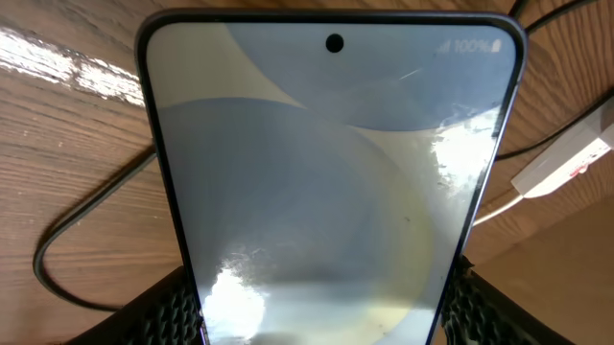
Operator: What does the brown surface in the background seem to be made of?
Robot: It seems to be made of wood, with a visible grain.
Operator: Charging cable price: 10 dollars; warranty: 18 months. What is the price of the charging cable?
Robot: The charging cable costs 10 dollars.
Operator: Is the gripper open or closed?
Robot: Open, with its fingers apart
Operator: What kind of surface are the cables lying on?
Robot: They are lying on a shiny brown surface with a wood grain, like a table or desk.
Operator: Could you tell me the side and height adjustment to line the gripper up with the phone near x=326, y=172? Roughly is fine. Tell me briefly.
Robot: I'd say 1 cm to the right and 4 cm up.
